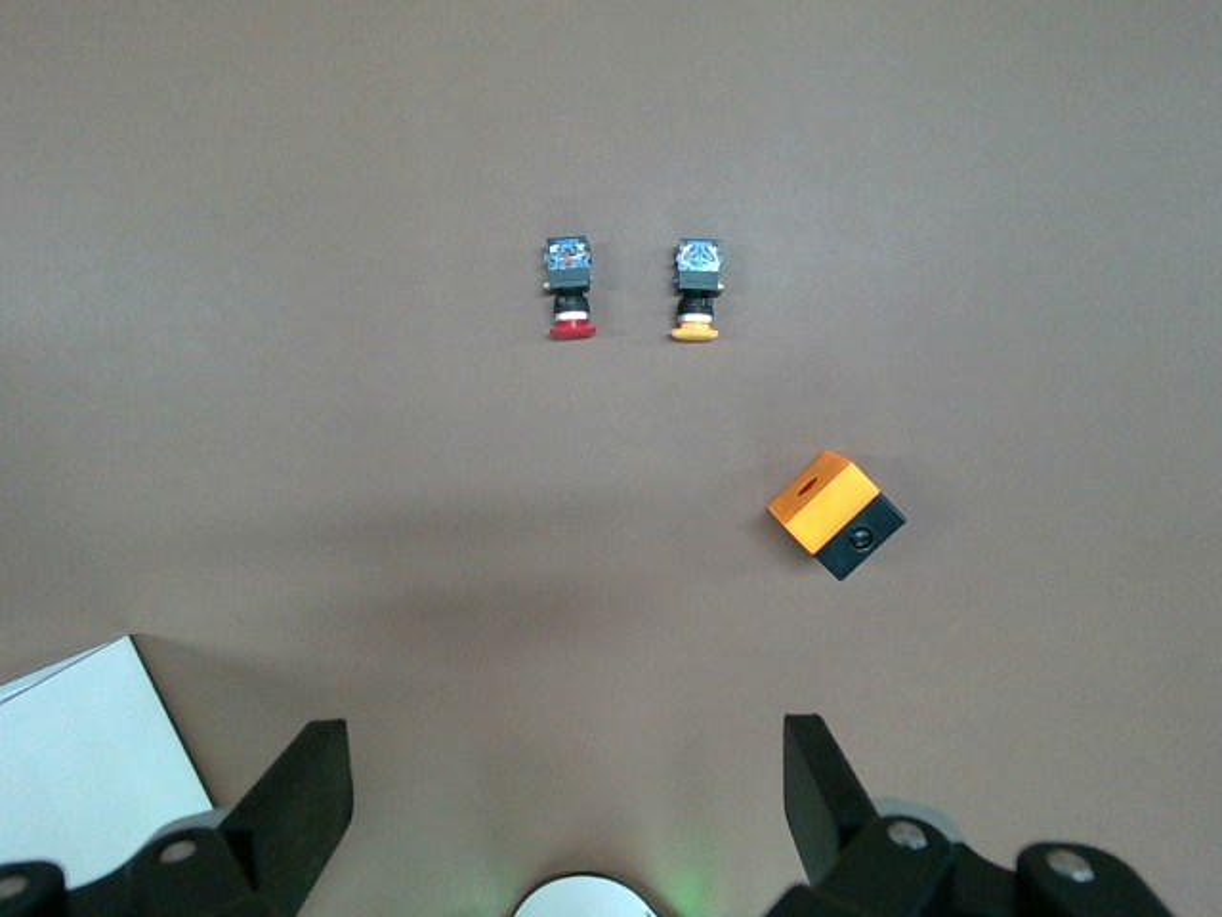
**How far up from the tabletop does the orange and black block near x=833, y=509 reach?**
3.0 in

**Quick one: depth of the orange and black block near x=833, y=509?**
22.3 in

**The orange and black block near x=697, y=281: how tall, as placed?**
1.0 in

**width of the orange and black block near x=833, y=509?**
2.9 in

